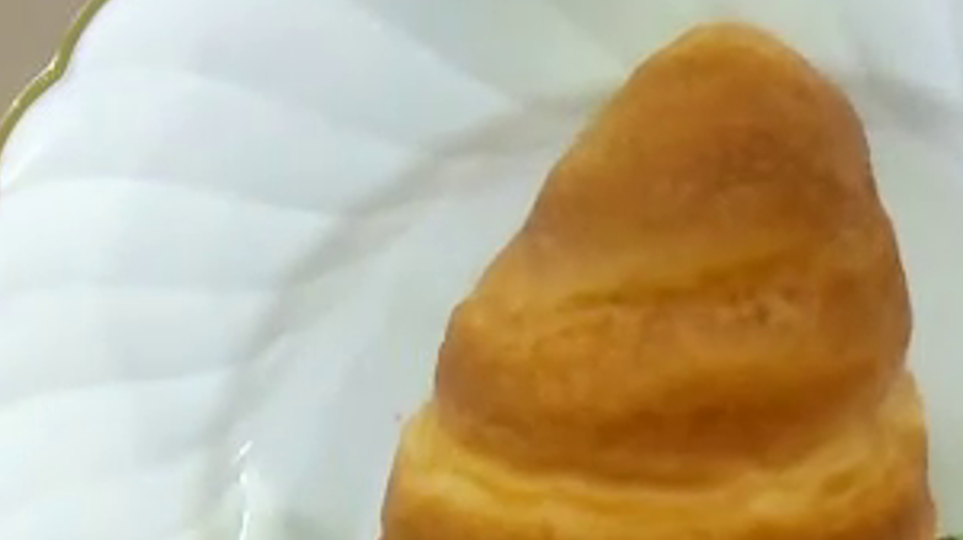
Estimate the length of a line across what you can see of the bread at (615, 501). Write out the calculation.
True size ≈ 5.9 cm
Opposite edges: (385, 501), (932, 501)
Apparent size = 932 - 385 = 547 px
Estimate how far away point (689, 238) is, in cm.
10.9
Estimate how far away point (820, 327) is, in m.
0.11
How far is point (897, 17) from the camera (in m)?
0.12
